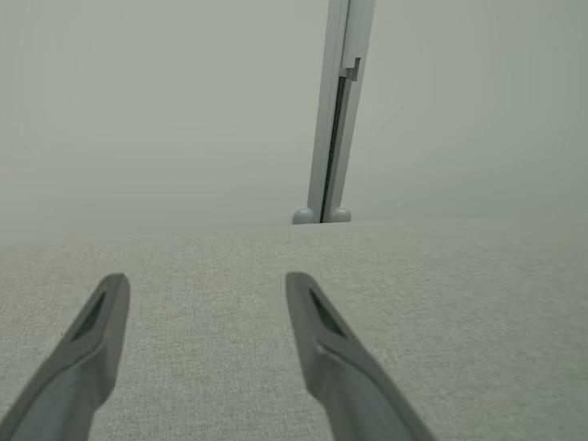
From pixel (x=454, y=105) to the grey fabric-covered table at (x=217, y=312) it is 65.0cm.
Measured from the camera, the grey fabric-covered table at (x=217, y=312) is 28.4cm away.
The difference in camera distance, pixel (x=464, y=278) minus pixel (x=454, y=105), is -41.2cm.
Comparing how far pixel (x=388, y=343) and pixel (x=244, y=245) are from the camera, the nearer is pixel (x=388, y=343).
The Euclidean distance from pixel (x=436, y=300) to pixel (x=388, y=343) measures 7.1cm.
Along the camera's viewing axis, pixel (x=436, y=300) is 32.1cm out.
